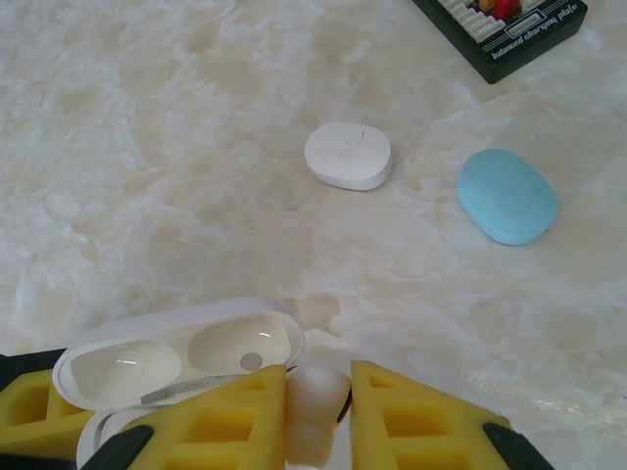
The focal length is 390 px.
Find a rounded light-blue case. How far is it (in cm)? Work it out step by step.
Location: (507, 196)
Opposite edges: (468, 159), (542, 232)
Size in the image = sqrt((542 - 468)^2 + (232 - 159)^2) = 104 px
Physical size ≈ 5.8 cm
Depth = focal length * physical size / size in the image = 390 * 5.8 / 104 = 21.8 cm
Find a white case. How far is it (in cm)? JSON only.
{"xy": [349, 155], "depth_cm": 25.1}
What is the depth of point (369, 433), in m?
0.062
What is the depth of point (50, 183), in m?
0.367
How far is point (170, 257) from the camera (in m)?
0.303
